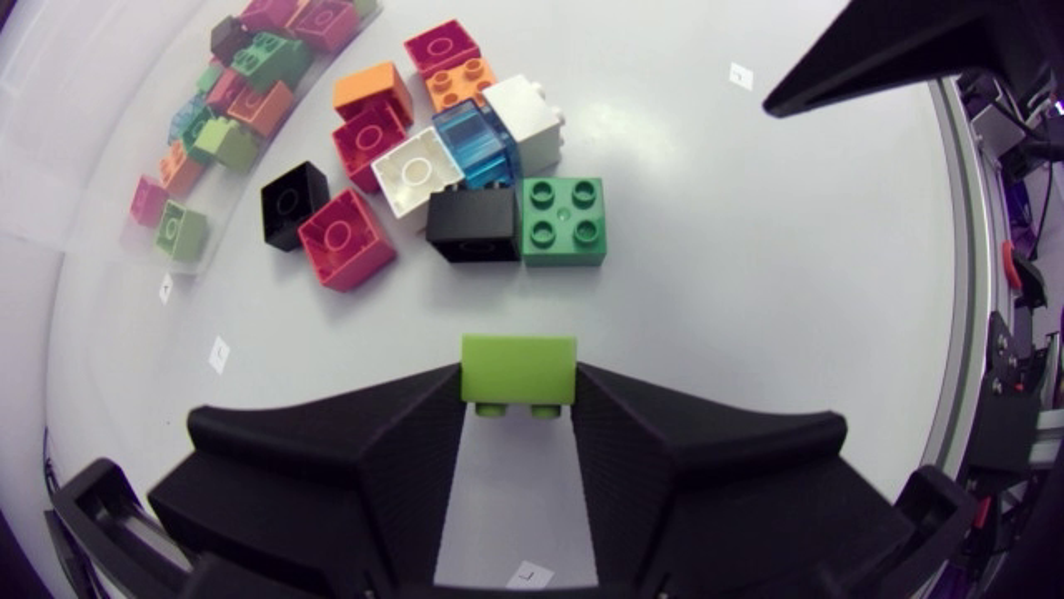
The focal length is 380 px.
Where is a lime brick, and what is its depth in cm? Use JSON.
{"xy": [519, 363], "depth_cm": 10.3}
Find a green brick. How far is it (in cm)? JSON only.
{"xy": [562, 222], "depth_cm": 14.0}
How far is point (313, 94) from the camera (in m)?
0.20
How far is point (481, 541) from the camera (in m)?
0.13
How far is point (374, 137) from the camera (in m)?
0.16
